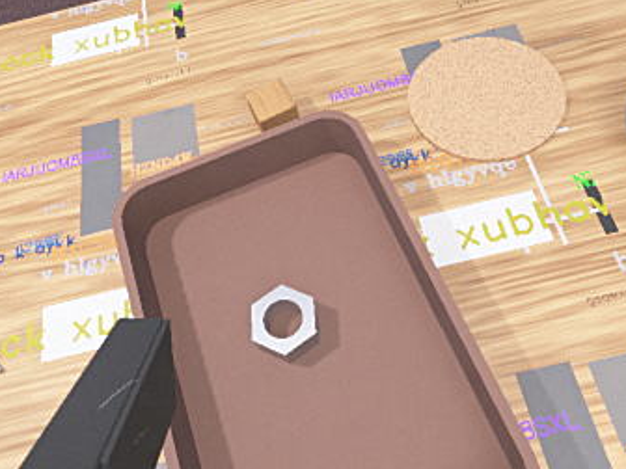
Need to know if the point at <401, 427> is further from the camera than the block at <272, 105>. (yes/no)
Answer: no
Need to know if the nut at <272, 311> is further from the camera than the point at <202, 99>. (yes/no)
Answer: no
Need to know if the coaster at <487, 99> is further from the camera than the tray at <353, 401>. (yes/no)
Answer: yes
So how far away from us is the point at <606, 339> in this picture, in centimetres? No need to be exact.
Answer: The camera is 32 centimetres from the point at <606, 339>.
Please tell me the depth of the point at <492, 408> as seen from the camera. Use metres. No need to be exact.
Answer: I'd estimate 0.29 metres.
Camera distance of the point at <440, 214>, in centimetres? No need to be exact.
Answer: 37 centimetres from the camera.
